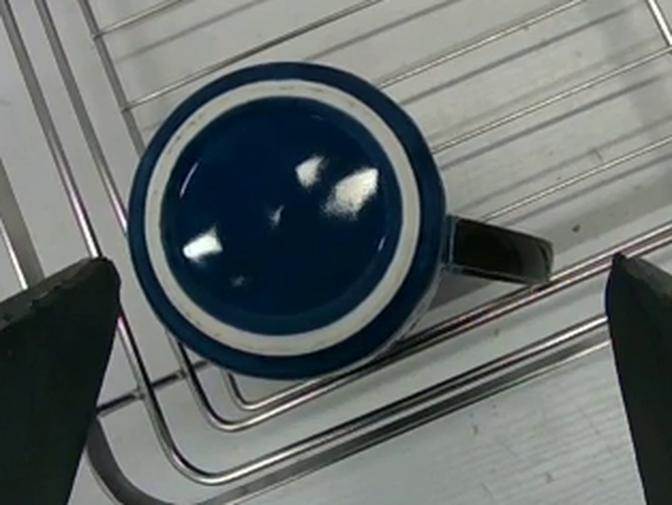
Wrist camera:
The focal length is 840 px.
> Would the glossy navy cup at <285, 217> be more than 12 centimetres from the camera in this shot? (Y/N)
Y
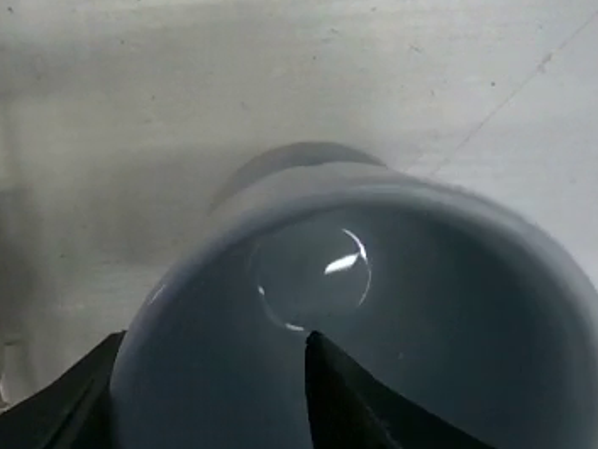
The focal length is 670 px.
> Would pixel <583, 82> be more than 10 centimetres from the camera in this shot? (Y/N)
Y
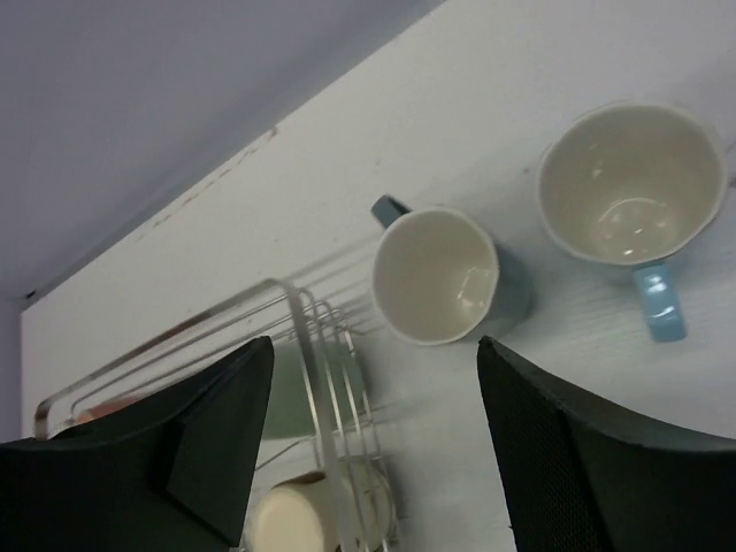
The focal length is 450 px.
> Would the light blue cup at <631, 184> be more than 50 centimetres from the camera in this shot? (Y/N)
N
